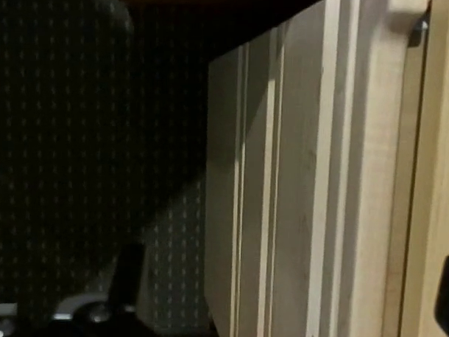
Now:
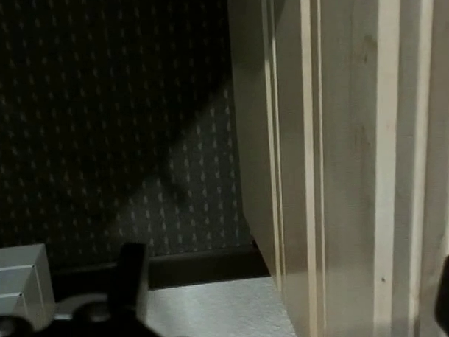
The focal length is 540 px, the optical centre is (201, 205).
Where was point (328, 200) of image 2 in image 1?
[277, 276]
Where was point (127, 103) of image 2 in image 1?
[109, 183]
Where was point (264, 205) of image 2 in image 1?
[225, 284]
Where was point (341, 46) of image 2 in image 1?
[293, 156]
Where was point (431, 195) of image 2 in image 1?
[345, 266]
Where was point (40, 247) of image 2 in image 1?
[12, 306]
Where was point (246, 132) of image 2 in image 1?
[215, 219]
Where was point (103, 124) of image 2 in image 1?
[85, 200]
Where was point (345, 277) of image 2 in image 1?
out of view
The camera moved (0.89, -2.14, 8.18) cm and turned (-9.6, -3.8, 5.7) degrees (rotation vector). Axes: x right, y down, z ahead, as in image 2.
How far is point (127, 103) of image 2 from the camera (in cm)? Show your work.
Match in image 1: (109, 183)
Lens distortion: small
With the camera's turn undone = (109, 183) rotated by (9.6, 3.8, -5.7) degrees = (138, 99)
Parallax in x = 138 − 127 = 11 px
Pixels from centre = 138 − 201 = -63 px
Depth = (focal length × move right − pixels from centre × move ahead) / parallax = (540 × 0.89 − (-63) × 8.18) / 11 = (480.6 − (-515.34)) / 11 = 995.94 / 11 = 90.5 cm
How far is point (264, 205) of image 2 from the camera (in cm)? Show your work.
Match in image 1: (225, 284)
Lens distortion: small
With the camera's turn undone = (225, 284) rotated by (9.6, 3.8, -5.7) degrees = (264, 189)
Parallax in y = 189 − 205 = -16 px
Pixels from centre = 189 − 205 = -16 px
Depth = (focal length × move down − pixels from centre × move ahead) / parallax = (540 × (-2.14) − (-16) × 8.18) / (-16) = (-1155.6 − (-130.88)) / (-16) = -1024.72 / (-16) = 64.0 cm
